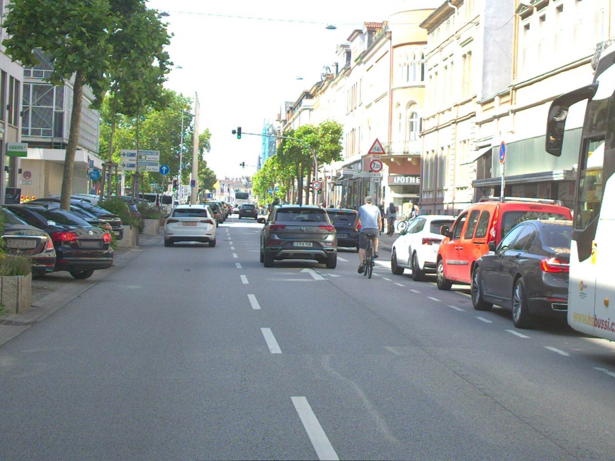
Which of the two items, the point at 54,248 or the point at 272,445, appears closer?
the point at 272,445

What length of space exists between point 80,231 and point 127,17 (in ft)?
24.9

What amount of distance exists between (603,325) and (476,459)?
5.85 meters

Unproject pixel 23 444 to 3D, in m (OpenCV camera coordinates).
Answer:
(-1.85, 1.38, 8.54)

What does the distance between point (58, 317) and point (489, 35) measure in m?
46.7

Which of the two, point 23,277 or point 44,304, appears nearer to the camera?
point 23,277

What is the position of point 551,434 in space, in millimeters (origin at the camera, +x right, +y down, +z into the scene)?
(1684, 1403, 9121)

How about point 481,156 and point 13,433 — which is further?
point 481,156

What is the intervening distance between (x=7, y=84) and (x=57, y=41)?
38571 mm

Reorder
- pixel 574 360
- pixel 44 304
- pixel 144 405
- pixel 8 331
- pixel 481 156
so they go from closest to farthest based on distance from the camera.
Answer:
pixel 144 405
pixel 574 360
pixel 8 331
pixel 44 304
pixel 481 156

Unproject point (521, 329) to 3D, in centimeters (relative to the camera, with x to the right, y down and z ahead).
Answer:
(286, 132, 1769)

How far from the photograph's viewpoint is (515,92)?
55514 millimetres

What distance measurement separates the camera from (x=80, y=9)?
30.0 m

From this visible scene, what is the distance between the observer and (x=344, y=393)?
11016mm

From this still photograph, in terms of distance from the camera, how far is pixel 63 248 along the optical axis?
75.3 ft

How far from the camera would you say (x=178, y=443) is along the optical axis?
8547mm

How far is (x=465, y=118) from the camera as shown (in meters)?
66.3

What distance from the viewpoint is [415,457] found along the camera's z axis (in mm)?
8203

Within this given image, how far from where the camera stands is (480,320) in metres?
18.8

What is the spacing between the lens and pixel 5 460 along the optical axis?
7852mm

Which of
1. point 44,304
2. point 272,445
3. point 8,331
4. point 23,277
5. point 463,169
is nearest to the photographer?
point 272,445

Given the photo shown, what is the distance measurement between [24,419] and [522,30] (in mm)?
53556

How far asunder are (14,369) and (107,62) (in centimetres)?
1784
